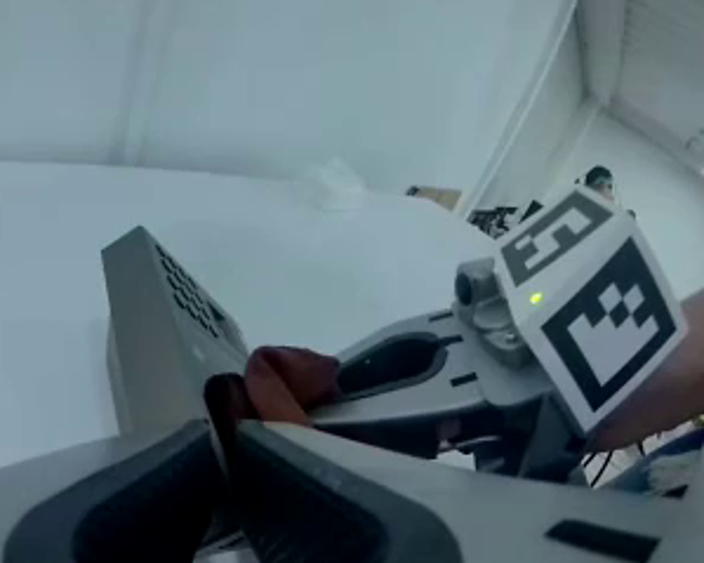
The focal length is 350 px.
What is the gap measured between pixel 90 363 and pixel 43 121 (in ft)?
1.224

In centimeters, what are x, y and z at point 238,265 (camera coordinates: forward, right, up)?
(38.5, -12.4, 1.8)

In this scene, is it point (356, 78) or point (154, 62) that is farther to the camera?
point (356, 78)

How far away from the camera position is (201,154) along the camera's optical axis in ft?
1.808

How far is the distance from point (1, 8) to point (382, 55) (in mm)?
682

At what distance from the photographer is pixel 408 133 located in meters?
0.884

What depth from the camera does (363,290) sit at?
0.463 m

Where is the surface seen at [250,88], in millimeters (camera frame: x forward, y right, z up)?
(540, -154, 332)

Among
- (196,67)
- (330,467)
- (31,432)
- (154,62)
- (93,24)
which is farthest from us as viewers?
(196,67)

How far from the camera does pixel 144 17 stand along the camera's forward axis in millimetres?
347

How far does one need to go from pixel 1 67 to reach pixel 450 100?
3.152ft

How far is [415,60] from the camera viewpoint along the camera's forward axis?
755 mm

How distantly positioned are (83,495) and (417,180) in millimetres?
1040

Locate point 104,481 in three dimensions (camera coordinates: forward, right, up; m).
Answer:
(0.058, -0.049, -0.045)

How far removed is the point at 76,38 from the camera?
0.294 metres

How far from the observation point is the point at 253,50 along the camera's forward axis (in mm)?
500

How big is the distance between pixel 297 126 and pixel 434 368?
59.2 cm

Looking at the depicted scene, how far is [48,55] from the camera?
0.278m

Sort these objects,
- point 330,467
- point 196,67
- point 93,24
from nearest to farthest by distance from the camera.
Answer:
1. point 330,467
2. point 93,24
3. point 196,67

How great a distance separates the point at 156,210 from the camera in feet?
1.277

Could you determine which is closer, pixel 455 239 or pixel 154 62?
pixel 154 62

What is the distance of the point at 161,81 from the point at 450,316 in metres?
0.497

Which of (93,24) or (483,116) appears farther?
(483,116)
